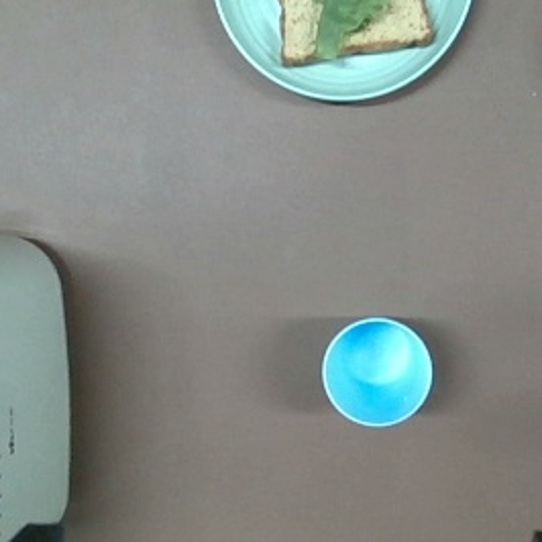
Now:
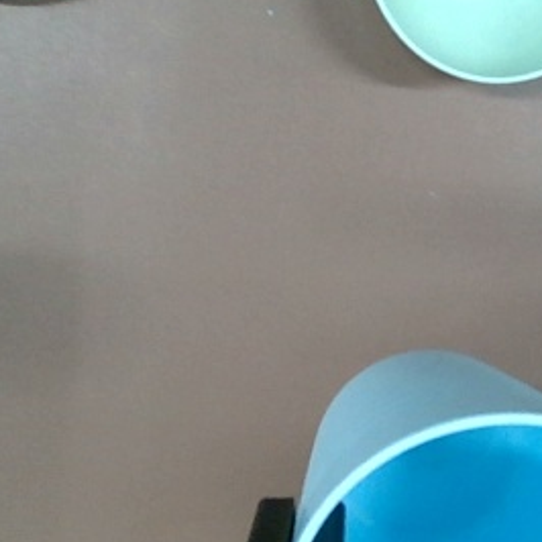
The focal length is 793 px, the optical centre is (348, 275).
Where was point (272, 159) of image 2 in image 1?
[541, 197]
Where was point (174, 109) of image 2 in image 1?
[470, 167]
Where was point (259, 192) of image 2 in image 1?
[533, 221]
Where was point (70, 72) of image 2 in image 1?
[398, 148]
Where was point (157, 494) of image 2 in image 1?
[468, 452]
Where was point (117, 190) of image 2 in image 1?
[433, 227]
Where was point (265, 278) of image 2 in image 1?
[541, 283]
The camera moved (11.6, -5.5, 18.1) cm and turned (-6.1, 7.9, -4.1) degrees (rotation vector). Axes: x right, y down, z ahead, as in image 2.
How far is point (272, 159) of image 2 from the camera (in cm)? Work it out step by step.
Match in image 1: (541, 197)
Lens distortion: small
Corrected for the turn = (541, 197) rotated by (6.1, -7.9, 4.1) degrees = (438, 124)
Parallax in x = 438 - 272 = 166 px
Pixels from centre = 438 - 348 = 90 px
Depth = (focal length × move right - pixels from centre × move ahead) / parallax = (793 × 11.6 - 90 × 18.1) / 166 = (9198.8 - 1629) / 166 = 7569.8 / 166 = 45.6 cm
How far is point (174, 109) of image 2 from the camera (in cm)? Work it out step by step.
Match in image 1: (470, 167)
Lens distortion: small
Corrected for the turn = (470, 167) rotated by (6.1, -7.9, 4.1) degrees = (371, 86)
Parallax in x = 371 - 174 = 197 px
Pixels from centre = 371 - 348 = 23 px
Depth = (focal length × move right - pixels from centre × move ahead) / parallax = (793 × 11.6 - 23 × 18.1) / 197 = (9198.8 - 416.3) / 197 = 8782.5 / 197 = 44.6 cm
